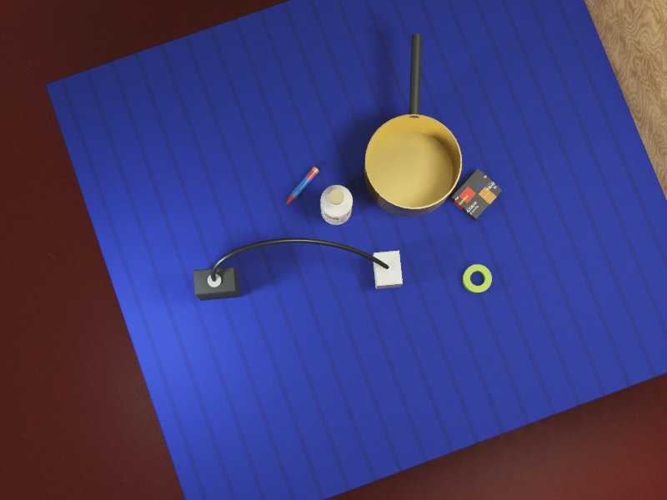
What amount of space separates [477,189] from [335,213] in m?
0.320

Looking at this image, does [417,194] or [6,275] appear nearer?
[417,194]

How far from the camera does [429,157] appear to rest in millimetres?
2442

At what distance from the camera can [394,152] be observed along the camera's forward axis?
244.3 cm

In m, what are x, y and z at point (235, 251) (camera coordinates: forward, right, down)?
(2.215, -0.192, 0.002)

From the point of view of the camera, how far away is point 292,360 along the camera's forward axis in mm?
2380

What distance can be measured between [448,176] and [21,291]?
139.4cm

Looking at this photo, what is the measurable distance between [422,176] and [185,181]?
20.12 inches

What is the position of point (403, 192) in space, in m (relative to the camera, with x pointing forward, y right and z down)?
(2.430, 0.150, -0.123)

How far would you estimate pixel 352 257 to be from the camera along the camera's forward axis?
241.3cm

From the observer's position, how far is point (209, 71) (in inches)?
97.29

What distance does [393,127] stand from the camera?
2401mm

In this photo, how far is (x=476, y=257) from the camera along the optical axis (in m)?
2.415

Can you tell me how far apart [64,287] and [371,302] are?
116.3 centimetres

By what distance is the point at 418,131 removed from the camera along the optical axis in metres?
2.447

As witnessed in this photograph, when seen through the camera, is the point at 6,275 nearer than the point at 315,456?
No
